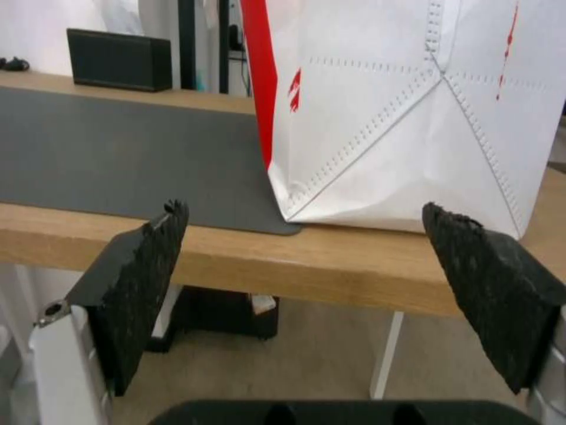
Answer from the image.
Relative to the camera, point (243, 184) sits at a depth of 31.6 cm.
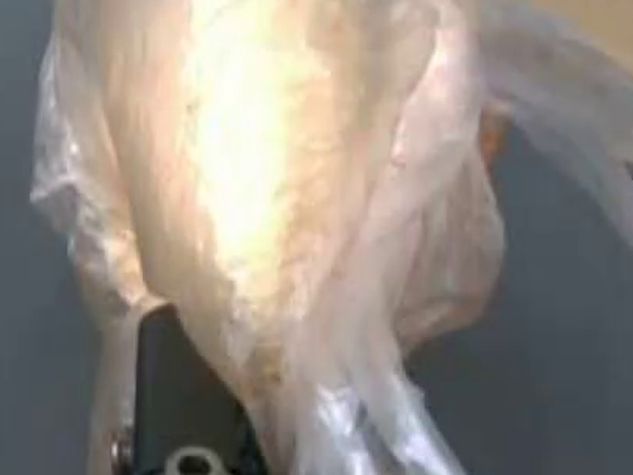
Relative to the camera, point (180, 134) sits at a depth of 12.2 cm.
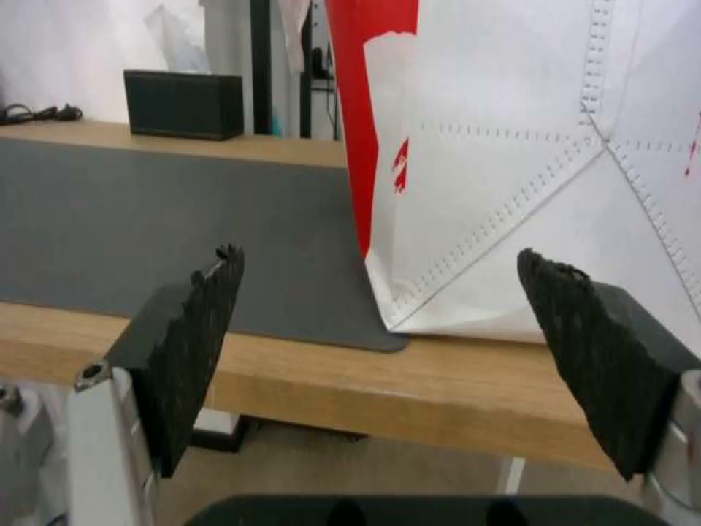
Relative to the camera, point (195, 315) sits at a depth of 9.9 cm.
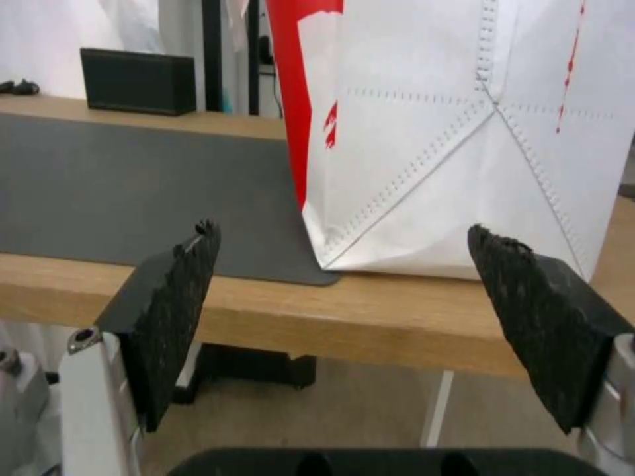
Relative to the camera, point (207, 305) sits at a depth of 22.0 cm.
